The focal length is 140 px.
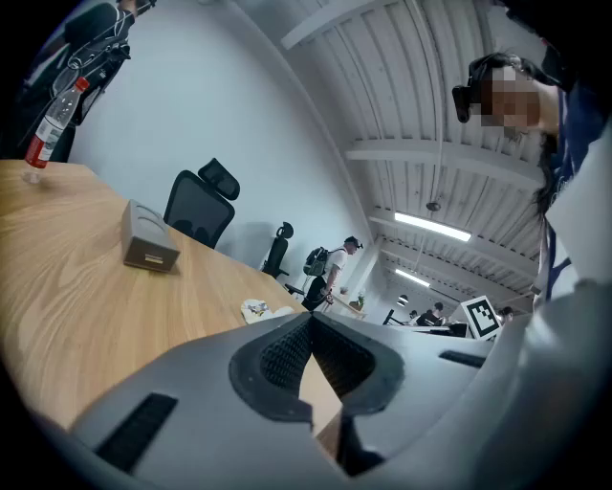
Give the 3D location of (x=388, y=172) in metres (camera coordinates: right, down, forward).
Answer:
(1.413, -1.237, 2.182)

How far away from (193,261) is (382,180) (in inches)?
118.26

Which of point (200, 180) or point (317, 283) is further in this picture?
point (317, 283)

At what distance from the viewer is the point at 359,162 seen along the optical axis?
2.343 m

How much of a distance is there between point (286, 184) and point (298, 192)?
230mm

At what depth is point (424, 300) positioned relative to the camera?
4.092 meters

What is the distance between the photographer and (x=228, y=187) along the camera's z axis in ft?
3.100

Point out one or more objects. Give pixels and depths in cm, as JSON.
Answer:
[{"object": "wipe pack", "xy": [255, 309], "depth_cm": 35.5}]

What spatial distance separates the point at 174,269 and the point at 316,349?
409 mm

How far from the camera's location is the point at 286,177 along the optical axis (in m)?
1.668

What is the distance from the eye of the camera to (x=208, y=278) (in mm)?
395

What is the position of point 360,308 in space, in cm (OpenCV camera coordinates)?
(101.2, 126.7, 256.8)

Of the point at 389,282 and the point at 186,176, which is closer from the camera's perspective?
the point at 186,176

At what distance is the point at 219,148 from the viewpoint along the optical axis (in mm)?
1063

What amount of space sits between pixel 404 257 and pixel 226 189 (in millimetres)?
4688

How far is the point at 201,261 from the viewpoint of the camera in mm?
460

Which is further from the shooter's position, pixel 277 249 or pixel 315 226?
pixel 315 226

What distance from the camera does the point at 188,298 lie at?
254 mm
